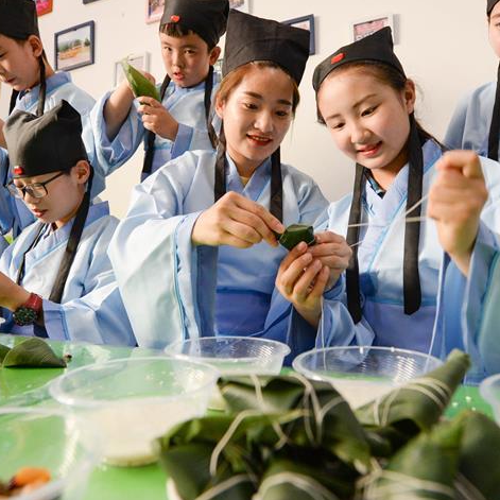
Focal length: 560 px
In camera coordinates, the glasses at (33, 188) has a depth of 118.3cm.
